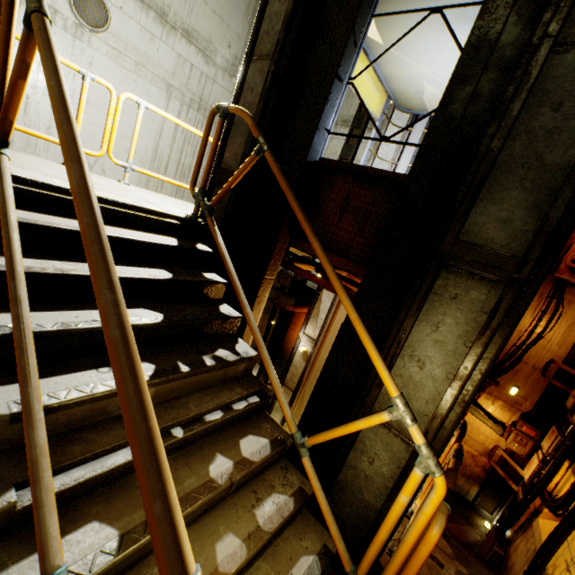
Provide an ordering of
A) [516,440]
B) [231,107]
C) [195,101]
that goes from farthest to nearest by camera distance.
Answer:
[195,101] > [516,440] > [231,107]

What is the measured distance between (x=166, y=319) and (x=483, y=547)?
8421 mm

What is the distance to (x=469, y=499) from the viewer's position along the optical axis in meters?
7.66

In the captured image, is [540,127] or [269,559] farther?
[269,559]

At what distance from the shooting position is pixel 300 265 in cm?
482

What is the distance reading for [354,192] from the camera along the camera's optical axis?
11.2ft

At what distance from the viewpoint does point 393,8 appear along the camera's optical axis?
362cm

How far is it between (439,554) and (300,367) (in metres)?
4.90

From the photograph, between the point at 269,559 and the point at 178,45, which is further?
the point at 178,45

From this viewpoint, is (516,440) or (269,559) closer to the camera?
(269,559)

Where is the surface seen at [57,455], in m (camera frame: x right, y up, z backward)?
(-1.27, -0.93, -1.59)

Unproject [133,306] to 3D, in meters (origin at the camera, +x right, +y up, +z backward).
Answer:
(-1.32, -0.17, -2.47)

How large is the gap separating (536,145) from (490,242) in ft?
2.25

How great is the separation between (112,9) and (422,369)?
32.7ft

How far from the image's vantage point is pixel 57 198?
246cm

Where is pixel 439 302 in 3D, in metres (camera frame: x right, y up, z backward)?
(1.21, -0.12, -2.28)

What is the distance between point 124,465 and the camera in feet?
5.79

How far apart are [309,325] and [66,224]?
607 centimetres

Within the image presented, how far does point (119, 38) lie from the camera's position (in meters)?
7.09

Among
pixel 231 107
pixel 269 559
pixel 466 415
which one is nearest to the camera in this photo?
pixel 269 559

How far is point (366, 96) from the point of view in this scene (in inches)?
204

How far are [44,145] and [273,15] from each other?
6657mm

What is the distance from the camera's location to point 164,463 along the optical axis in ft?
2.57
